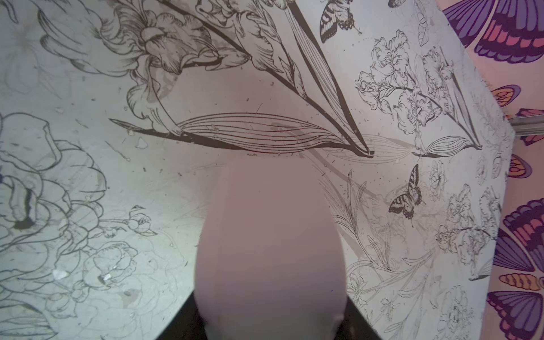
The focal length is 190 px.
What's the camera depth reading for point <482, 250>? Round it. Approximately 40 centimeters.
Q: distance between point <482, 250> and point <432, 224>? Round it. Approximately 21 centimeters.
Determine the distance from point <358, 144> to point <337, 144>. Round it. Approximately 4 centimeters.
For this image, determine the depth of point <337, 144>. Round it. Approximately 22 centimeters.
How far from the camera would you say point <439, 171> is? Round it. Approximately 32 centimeters.
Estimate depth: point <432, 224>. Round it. Approximately 32 centimeters.
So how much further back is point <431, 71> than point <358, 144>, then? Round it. Approximately 7 centimeters.
